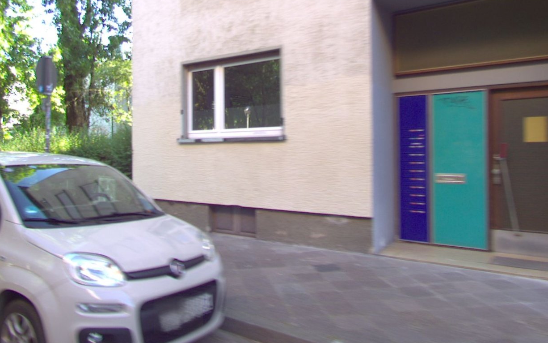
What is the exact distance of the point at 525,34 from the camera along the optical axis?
5644 mm

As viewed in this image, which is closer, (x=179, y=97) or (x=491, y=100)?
(x=491, y=100)

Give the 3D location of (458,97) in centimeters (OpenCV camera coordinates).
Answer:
(239, -95, 609)

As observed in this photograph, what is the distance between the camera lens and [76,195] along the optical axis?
453 centimetres

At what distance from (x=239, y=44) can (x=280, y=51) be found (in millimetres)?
669

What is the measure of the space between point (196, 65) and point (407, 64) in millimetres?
3393

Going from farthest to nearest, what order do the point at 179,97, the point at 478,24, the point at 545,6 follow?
the point at 179,97
the point at 478,24
the point at 545,6

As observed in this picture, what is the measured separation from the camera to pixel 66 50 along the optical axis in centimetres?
1476

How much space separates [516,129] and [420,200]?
1448mm

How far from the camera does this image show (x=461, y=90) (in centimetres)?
606

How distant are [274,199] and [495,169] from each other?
113 inches

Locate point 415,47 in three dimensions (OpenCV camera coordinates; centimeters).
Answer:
(193, -167, 633)

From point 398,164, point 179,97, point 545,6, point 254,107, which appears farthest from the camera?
point 254,107

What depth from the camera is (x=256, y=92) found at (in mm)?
11351

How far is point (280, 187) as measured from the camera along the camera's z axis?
656cm

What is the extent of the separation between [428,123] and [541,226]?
177cm

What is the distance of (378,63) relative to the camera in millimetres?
5926

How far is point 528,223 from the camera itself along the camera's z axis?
5810 mm

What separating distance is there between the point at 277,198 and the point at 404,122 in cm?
206

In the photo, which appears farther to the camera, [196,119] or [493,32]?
[196,119]

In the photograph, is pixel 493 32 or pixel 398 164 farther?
pixel 398 164

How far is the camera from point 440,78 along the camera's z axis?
6137 millimetres

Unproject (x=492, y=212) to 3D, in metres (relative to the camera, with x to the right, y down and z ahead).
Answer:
(2.71, 0.48, 5.96)
